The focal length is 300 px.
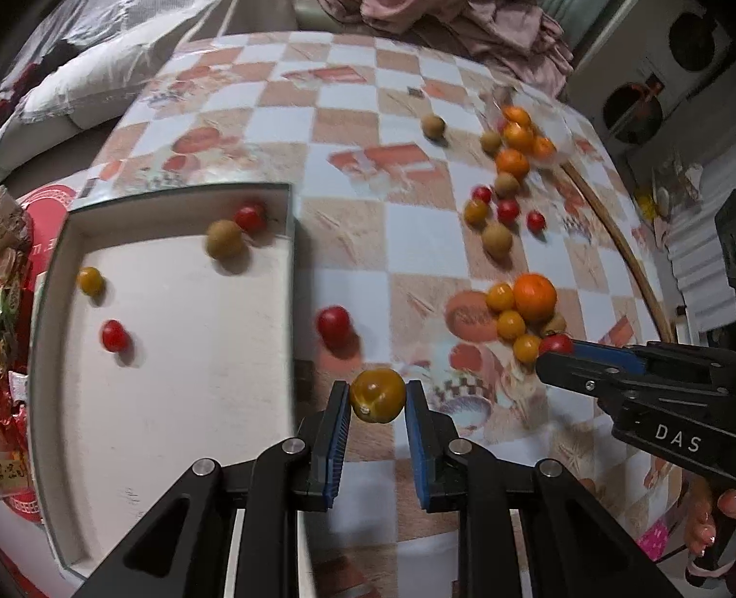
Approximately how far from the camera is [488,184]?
267mm

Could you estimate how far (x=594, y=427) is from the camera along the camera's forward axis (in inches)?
7.87

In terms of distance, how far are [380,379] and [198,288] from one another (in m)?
0.14

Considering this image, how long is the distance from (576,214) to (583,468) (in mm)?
286

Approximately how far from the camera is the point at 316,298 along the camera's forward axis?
196 mm

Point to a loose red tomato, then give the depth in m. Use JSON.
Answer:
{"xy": [333, 324], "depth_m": 0.173}

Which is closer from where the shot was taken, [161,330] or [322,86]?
[161,330]

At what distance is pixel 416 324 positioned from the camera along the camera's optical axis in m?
0.20

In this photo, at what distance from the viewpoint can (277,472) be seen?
6.5 cm

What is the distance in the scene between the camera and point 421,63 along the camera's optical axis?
33.9 centimetres

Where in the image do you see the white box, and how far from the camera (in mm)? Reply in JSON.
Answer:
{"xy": [288, 293], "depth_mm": 157}

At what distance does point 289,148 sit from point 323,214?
3.23 inches

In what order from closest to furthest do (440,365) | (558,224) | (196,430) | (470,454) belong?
(470,454) < (196,430) < (440,365) < (558,224)

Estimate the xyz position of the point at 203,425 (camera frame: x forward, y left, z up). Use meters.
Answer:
(0.150, 0.102, -0.076)

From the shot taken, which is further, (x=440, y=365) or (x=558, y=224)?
(x=558, y=224)

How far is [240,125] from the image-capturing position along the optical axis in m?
0.24

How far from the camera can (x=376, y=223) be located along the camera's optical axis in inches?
8.85

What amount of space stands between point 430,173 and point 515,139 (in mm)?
124

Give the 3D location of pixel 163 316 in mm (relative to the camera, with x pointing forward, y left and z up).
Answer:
(167, 139, -10)

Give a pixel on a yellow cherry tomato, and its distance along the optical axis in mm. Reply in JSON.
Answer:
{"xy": [378, 395], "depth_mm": 109}

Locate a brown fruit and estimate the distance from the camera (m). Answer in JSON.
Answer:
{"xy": [224, 240], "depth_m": 0.175}
